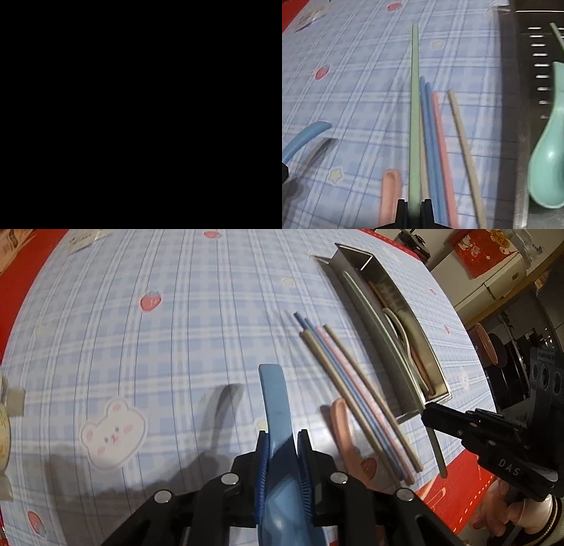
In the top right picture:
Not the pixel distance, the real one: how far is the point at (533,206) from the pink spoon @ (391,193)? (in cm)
Roughly 11.8 centimetres in a straight line.

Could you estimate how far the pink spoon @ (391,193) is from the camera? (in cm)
Approximately 20.8 centimetres.

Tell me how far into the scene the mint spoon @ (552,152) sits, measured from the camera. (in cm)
Approximately 17.3 centimetres.

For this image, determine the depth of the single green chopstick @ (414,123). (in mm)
152 millimetres or so.

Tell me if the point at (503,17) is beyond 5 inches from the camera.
yes

